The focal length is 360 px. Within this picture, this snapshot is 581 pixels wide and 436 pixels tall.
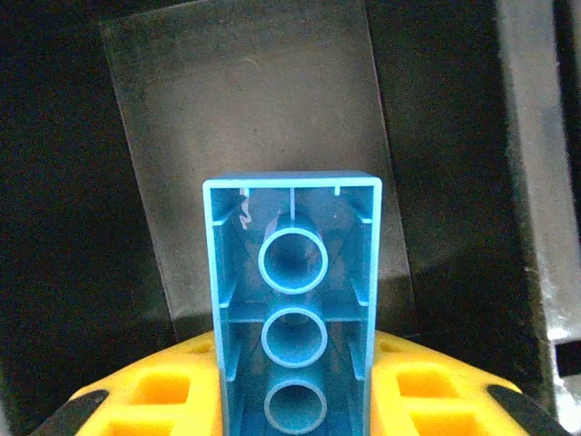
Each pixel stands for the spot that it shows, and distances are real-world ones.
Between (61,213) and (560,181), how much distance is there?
0.11 m

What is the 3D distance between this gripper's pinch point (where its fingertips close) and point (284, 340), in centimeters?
0.9

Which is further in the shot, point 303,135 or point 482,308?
point 303,135

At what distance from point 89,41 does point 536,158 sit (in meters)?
0.14

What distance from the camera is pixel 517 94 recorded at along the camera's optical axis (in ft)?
0.20

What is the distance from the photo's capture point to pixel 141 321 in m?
0.12

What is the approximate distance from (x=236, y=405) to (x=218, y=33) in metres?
0.12

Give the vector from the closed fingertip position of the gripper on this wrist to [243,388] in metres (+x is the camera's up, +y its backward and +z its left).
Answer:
(-0.011, -0.002, 0.014)

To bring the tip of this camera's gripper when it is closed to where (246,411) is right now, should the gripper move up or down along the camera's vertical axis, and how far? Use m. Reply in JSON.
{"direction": "down", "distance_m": 0.017}

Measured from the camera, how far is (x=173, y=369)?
0.236 feet

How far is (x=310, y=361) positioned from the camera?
79mm

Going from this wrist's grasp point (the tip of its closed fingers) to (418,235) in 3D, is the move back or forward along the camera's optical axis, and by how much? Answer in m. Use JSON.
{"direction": "forward", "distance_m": 0.029}

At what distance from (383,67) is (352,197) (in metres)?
0.07

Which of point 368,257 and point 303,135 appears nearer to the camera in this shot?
point 368,257

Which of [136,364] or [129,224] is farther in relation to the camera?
[129,224]

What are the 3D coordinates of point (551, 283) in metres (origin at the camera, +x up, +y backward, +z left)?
(-0.012, -0.065, -0.048)

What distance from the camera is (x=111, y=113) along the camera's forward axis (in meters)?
0.13

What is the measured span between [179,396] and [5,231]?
0.174 ft

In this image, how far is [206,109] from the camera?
0.444ft

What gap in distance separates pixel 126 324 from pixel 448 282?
100 millimetres

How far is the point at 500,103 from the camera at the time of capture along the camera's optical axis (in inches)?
2.62

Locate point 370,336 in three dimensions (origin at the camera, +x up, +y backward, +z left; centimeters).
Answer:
(-2.5, -7.4, -1.7)

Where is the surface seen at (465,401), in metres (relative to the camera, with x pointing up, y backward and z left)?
(-0.031, -0.060, -0.030)

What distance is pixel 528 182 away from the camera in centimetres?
6.3

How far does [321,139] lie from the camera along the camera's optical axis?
13.6 centimetres
